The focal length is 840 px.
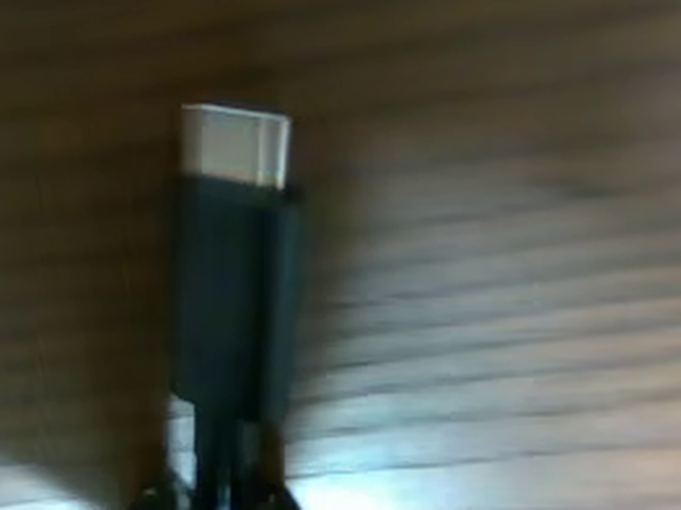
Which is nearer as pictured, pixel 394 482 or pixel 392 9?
pixel 392 9

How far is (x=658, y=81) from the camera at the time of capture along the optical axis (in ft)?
0.273

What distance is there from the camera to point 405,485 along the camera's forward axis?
0.327 ft

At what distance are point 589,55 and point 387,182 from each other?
2.1cm

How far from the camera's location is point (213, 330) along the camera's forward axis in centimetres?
8.3

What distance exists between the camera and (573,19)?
7.9 centimetres

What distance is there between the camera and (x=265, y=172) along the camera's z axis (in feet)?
0.256

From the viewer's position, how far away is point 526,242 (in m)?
0.088

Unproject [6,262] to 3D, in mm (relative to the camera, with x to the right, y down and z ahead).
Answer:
(-33, 1, 79)

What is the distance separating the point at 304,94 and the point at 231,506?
4.6 centimetres

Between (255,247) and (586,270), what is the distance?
0.113ft

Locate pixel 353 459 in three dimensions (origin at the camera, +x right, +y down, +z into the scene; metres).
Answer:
(0.001, 0.023, 0.097)

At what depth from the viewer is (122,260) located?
81 mm

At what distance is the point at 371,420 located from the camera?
95 mm

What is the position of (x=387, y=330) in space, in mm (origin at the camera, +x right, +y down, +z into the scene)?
(4, 8, 90)

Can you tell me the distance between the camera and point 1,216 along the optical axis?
7.7 centimetres

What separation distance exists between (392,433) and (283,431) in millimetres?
12

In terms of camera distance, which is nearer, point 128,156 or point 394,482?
point 128,156

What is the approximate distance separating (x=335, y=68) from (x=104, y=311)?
0.033 m
